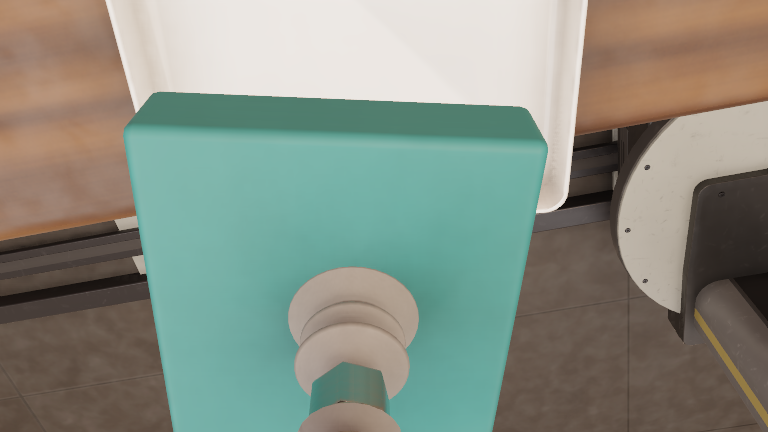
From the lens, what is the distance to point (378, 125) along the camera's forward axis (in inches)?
4.27

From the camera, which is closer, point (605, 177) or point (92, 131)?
point (92, 131)

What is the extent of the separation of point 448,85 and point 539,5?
0.200ft

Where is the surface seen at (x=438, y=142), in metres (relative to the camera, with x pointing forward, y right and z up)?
(0.106, 0.009, 0.012)

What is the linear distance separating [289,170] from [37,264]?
4.296ft

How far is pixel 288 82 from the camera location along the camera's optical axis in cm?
34.6

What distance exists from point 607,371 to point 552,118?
123.9cm

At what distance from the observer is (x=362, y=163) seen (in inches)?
4.21

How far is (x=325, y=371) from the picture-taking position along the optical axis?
10.9 cm

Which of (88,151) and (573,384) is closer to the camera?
(88,151)

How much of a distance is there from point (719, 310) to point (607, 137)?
35.9 centimetres

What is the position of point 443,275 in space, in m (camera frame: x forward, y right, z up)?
(0.119, 0.011, -0.011)

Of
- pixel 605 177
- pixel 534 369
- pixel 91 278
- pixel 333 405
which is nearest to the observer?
pixel 333 405

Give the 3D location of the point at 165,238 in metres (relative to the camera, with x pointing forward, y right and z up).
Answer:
(0.114, -0.038, -0.004)

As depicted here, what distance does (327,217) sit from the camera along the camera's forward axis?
11.2 cm

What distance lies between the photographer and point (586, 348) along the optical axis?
4.654 feet

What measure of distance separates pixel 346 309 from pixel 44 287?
1.376m

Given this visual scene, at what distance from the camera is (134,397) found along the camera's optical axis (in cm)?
146.6

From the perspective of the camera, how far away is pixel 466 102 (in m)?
0.354

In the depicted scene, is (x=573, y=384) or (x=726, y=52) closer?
(x=726, y=52)

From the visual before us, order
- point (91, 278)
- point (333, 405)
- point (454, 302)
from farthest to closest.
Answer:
point (91, 278), point (454, 302), point (333, 405)

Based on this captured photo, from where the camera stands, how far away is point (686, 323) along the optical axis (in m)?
1.039

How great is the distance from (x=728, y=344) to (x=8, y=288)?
1.304 metres
